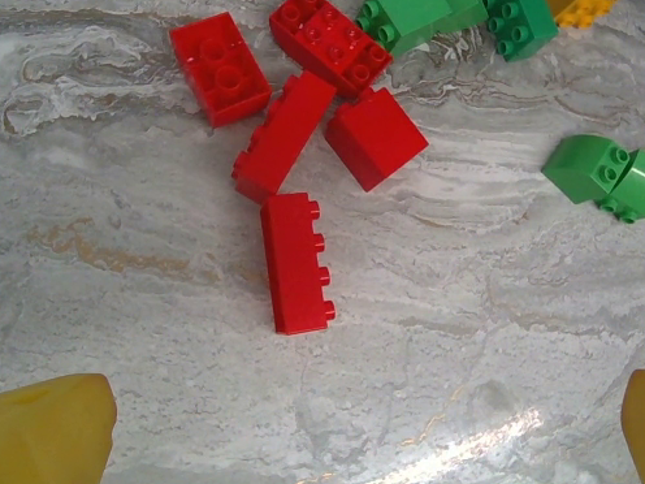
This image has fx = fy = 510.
left-right and up-down from the tool axis to the orange lego @ <576, 4> = Right by 5.4 inches; up by 2.0 inches.
gripper advance to level with the red block @ <226, 80> = 7.2 inches.
gap fingertips the green brick @ <522, 21> = 10.9 inches.
Image up/down needed from the tool axis for the red block @ <226, 80> = Up.
side shift to align with the red block @ <226, 80> = Left by 2.7 inches.
